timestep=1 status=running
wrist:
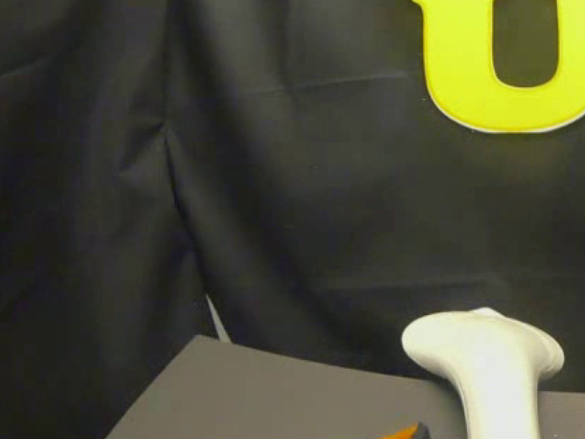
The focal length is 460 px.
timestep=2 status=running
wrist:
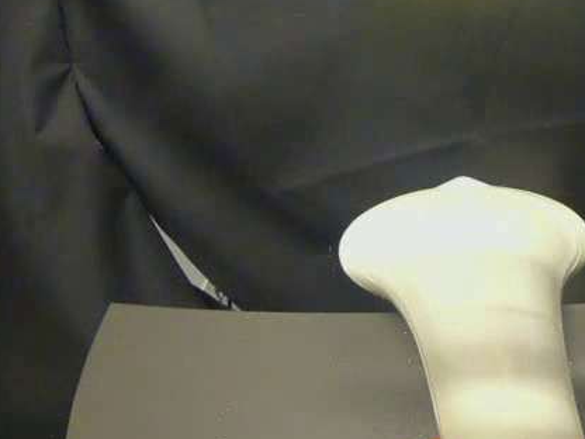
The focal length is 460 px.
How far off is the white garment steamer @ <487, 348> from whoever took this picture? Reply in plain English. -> In camera coordinates, the white garment steamer @ <487, 348> has a depth of 12.8 cm.
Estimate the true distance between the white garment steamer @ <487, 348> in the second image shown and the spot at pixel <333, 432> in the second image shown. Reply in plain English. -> The vector from the white garment steamer @ <487, 348> in the second image shown to the spot at pixel <333, 432> in the second image shown has a length of 8.4 cm.
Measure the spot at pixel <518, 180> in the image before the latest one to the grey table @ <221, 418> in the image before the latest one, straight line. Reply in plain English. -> The direct distance between the spot at pixel <518, 180> in the image before the latest one and the grey table @ <221, 418> in the image before the latest one works out to 56.4 cm.
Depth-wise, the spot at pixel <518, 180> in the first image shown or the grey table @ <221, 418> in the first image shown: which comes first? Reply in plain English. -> Between the grey table @ <221, 418> in the first image shown and the spot at pixel <518, 180> in the first image shown, the nearer to the camera turns out to be the grey table @ <221, 418> in the first image shown.
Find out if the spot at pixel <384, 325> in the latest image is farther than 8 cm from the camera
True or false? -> True
